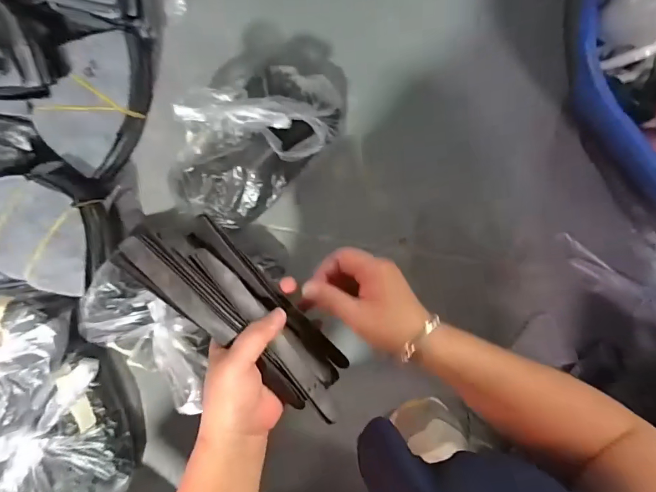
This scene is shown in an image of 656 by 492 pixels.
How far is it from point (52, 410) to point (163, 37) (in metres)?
0.462

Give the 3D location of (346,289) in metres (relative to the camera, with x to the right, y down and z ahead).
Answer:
(0.018, 0.038, 0.347)

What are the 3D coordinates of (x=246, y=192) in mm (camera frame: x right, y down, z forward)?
(-94, -64, 495)

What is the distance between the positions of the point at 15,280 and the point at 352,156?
0.408m

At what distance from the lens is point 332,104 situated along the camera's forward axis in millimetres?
521

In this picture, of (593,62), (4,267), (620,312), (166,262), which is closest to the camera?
(166,262)

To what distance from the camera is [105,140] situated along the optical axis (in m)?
0.490

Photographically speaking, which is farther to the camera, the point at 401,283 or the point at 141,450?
the point at 141,450

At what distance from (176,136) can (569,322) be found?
57.3 cm

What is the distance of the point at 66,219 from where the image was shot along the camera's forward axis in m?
0.465

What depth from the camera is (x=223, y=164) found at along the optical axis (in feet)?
1.544

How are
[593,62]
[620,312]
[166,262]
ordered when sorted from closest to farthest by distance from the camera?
[166,262] → [593,62] → [620,312]

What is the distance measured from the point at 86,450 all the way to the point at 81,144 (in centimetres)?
35.3

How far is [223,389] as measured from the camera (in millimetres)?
317

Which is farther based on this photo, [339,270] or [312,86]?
[312,86]

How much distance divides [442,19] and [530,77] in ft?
0.540

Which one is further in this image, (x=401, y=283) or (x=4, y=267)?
(x=4, y=267)

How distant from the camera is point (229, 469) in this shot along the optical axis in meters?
0.310

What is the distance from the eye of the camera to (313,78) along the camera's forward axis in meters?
0.508

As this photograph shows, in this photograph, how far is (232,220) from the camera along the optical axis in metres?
0.512

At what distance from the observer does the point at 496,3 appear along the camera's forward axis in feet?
1.708

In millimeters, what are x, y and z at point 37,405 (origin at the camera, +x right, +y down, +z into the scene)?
(-319, 178, 491)

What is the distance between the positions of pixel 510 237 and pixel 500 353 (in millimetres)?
248
